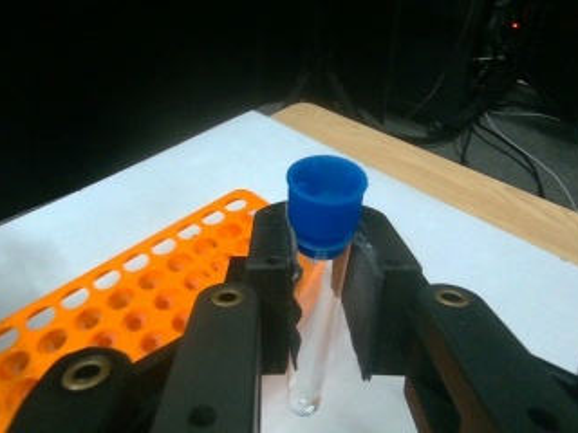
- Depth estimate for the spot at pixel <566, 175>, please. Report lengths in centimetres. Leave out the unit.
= 143.1
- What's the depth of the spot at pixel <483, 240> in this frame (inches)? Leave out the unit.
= 13.5
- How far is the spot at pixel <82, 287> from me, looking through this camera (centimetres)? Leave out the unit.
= 26.2
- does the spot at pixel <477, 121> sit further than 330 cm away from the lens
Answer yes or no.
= No
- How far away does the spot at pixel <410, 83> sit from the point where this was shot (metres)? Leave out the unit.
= 1.443
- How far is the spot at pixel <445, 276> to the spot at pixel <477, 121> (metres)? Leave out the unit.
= 1.644
